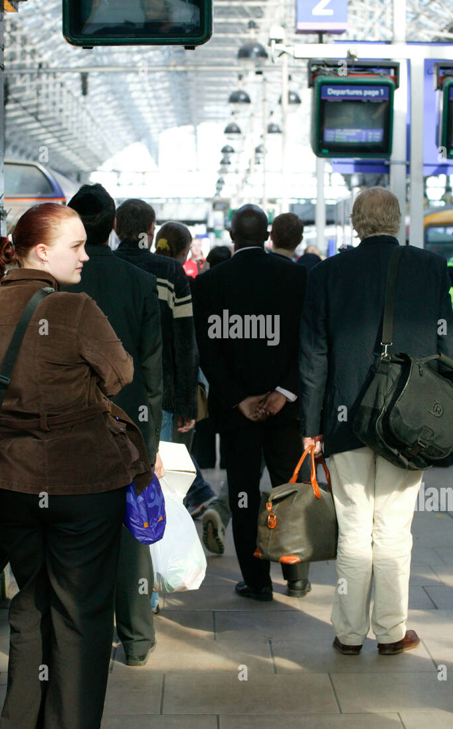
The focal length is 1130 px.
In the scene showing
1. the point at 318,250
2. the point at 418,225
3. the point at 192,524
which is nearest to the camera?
the point at 192,524

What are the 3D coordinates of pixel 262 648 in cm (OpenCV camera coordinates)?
(16, 124, 495)

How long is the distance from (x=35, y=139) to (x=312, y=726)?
2064 inches

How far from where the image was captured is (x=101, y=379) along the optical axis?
11.0ft

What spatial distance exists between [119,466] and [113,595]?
42cm

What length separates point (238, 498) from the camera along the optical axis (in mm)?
5570

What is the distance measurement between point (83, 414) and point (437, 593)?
3069mm

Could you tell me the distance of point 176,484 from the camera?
4.80 m

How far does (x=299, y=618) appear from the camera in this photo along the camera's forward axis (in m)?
5.38

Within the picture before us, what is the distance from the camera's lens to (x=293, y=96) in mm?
27664

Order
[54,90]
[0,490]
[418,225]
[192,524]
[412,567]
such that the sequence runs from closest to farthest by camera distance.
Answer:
1. [0,490]
2. [192,524]
3. [412,567]
4. [418,225]
5. [54,90]

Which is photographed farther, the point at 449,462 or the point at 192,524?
the point at 449,462

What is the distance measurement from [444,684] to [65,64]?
41.3 metres

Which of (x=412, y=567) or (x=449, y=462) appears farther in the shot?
(x=449, y=462)

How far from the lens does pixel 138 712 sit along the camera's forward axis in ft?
13.9

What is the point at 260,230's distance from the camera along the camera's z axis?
224 inches

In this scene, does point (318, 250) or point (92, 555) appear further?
point (318, 250)

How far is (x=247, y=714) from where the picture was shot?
4.21m

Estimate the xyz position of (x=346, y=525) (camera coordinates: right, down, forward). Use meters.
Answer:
(0.51, 0.68, 4.77)

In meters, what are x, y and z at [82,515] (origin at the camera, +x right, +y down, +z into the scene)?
(-0.42, 0.44, 3.33)

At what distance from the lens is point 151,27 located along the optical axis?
532 cm

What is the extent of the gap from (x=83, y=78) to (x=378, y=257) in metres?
25.5

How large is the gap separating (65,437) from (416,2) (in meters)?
32.9
